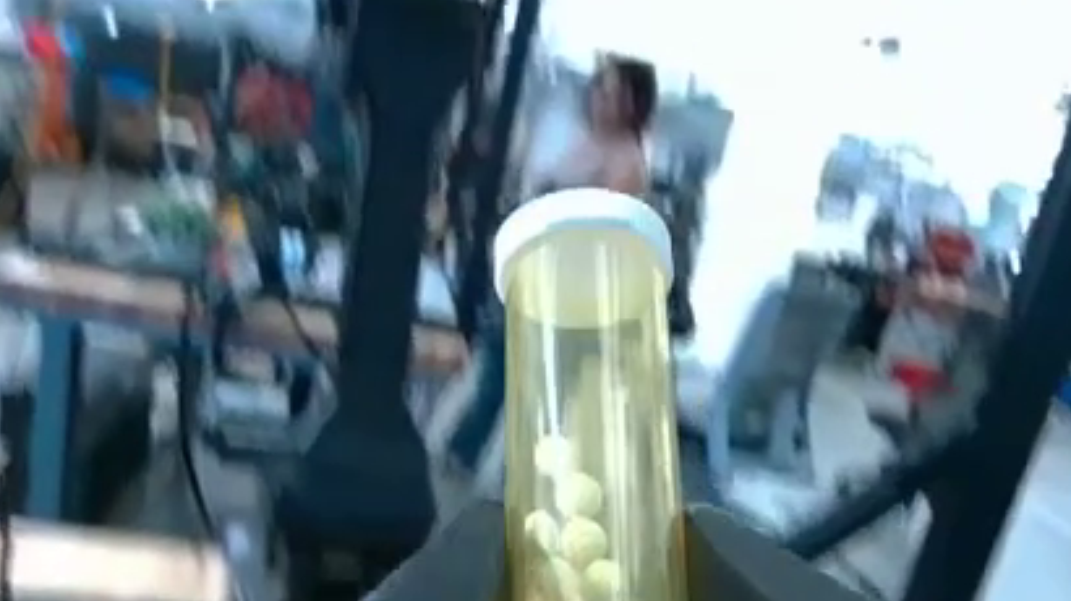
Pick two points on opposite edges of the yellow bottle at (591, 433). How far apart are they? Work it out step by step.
Real size ≈ 2.2 cm
Opposite edges: (505, 437), (675, 431)
Size in the image = √((675 − 505)² + (437 − 431)²) = 170 px
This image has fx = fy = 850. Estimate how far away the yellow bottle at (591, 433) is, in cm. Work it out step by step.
Depth = focal length × real size ÷ size in the image = 850 × 2.2 ÷ 170 = 11.0 cm
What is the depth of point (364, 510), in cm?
44.6
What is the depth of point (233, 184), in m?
1.735
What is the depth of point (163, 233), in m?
1.672
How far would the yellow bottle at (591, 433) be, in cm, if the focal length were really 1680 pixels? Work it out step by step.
Depth = focal length × real size ÷ size in the image = 1680 × 2.2 ÷ 170 = 21.7 cm
